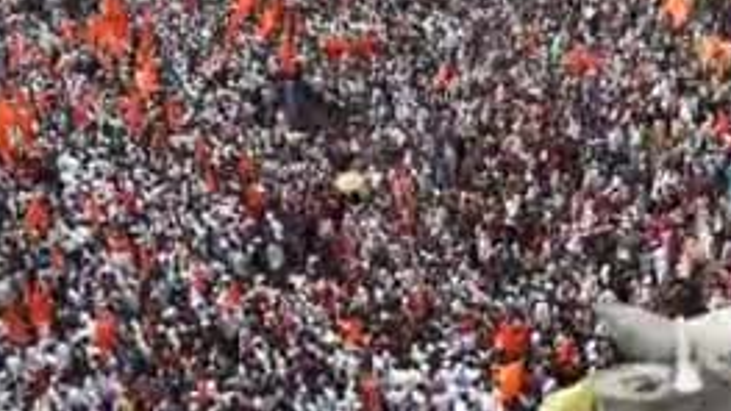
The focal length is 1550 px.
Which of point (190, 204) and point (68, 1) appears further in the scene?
point (68, 1)

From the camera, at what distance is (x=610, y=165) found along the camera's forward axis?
20.2 metres

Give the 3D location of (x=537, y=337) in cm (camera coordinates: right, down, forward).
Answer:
(174, 133, 1557)

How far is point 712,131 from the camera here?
20757mm

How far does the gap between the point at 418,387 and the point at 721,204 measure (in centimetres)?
602

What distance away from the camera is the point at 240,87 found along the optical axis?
23871 mm

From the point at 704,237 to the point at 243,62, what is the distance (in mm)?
9285

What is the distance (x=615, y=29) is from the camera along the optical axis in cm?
2527

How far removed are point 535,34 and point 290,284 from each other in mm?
8888

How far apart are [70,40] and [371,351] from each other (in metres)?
12.5

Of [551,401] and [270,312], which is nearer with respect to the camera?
[551,401]

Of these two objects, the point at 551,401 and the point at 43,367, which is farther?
the point at 43,367

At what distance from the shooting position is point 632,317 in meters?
11.9

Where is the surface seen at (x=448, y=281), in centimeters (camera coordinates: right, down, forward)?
(92, 85, 1711)

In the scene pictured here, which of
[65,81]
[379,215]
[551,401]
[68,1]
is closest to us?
[551,401]

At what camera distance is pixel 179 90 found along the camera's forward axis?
77.3 ft

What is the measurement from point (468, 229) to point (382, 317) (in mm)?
2794

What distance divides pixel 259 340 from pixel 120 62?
33.3 ft

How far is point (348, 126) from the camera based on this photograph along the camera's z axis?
75.3 ft

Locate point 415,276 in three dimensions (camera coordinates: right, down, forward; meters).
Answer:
(0.56, 0.79, 17.17)

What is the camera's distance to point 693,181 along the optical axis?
63.1 ft

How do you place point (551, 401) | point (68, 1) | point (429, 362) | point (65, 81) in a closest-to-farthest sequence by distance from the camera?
point (551, 401) → point (429, 362) → point (65, 81) → point (68, 1)

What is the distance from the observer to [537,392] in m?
14.7
